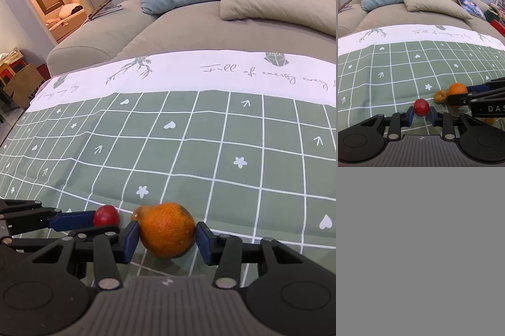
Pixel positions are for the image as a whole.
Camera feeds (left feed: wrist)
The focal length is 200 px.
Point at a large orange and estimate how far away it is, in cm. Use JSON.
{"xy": [167, 229], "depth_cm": 13.3}
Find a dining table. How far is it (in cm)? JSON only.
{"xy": [171, 155], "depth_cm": 22.5}
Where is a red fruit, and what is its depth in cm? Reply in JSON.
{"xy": [106, 215], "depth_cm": 18.9}
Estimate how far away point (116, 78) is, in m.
0.36
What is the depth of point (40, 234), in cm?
22.1
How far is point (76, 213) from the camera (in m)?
0.18
